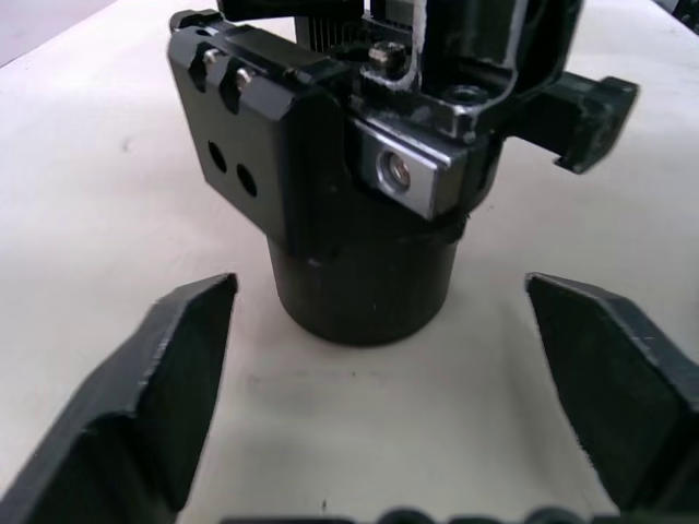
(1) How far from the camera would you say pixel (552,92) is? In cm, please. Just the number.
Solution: 6.6
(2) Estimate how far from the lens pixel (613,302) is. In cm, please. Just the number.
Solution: 7.3
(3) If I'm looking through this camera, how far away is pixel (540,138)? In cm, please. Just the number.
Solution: 7.0
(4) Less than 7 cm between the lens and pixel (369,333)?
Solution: nope
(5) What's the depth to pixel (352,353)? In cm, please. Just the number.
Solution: 10.6
